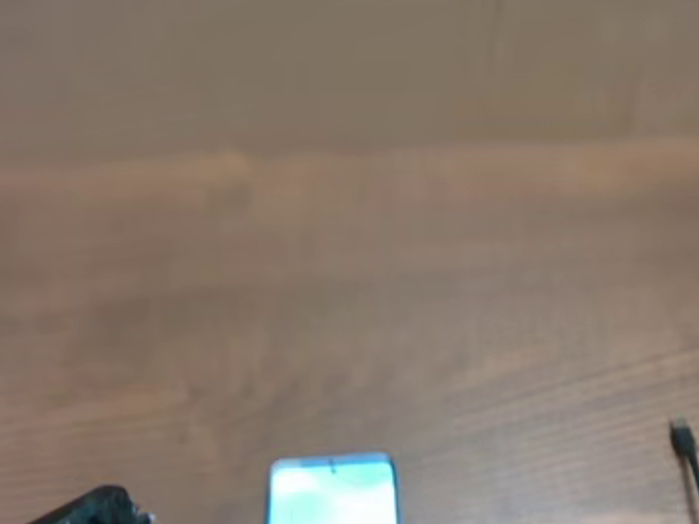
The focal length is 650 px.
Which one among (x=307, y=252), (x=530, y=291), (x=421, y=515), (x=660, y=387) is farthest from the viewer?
(x=307, y=252)

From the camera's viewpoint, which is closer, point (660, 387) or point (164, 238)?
point (660, 387)

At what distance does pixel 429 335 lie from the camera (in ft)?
1.523

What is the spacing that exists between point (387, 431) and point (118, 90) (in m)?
0.365

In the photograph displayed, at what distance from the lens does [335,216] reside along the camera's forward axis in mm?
554

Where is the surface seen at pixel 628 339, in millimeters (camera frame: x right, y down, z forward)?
(205, 57, 450)

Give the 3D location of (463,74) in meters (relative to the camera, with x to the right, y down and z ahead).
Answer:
(0.102, -0.166, 0.576)

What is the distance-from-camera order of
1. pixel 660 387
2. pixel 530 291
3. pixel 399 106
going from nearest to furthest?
pixel 660 387 → pixel 530 291 → pixel 399 106

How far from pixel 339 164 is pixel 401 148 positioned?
61 mm

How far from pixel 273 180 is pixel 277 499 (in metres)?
0.297

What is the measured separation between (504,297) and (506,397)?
0.089 m

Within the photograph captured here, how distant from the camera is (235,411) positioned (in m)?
0.431

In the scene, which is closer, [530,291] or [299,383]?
[299,383]

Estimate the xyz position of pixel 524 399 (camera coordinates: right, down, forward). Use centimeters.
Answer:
(11.8, 9.3, 42.2)

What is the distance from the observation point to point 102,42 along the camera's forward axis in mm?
548

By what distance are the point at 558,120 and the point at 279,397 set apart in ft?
1.238

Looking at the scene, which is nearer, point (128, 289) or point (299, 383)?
point (299, 383)

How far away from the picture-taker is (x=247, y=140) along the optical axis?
2.012ft

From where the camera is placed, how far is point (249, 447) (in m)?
0.413

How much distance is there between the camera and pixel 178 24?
0.539m

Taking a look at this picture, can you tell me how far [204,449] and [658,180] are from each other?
1.480 feet

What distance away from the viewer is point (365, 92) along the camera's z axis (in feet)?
1.915

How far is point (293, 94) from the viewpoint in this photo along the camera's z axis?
0.583 meters
